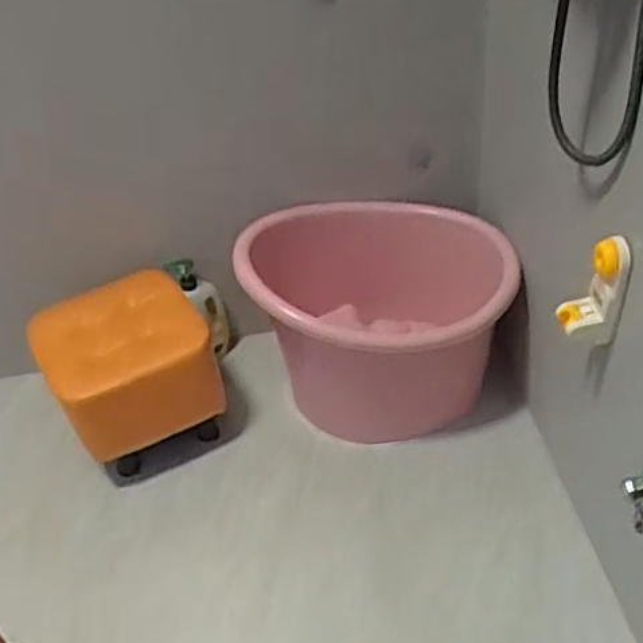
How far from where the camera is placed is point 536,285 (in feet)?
4.754

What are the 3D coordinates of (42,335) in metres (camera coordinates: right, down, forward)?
(-0.569, 0.034, 1.632)

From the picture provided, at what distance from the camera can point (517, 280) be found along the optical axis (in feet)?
4.959

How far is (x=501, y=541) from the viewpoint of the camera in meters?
1.459

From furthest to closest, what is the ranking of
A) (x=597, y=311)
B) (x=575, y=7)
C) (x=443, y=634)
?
(x=443, y=634) → (x=597, y=311) → (x=575, y=7)

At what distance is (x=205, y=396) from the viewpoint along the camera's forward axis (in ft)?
5.079

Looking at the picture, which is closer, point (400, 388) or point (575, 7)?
point (575, 7)

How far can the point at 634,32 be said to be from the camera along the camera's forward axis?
0.965 meters

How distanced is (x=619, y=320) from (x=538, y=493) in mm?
496

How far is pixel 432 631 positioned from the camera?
1335mm

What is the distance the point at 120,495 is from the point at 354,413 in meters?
0.545

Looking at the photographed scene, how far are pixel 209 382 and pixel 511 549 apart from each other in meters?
0.674

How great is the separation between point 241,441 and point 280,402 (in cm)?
12.0

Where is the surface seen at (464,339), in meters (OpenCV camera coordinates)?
(0.278, 0.037, 1.492)

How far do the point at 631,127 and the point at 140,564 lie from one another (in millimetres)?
1205

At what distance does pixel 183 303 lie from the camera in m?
1.592

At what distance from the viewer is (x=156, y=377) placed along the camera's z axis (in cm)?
155.6

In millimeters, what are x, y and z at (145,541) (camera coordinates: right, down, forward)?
(-363, 457, 1588)

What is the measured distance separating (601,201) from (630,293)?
0.461 ft

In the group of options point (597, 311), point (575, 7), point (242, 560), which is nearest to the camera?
point (575, 7)

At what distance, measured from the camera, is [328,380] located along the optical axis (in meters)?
1.597

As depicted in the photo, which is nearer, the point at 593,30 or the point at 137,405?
the point at 593,30

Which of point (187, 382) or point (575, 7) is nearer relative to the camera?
point (575, 7)
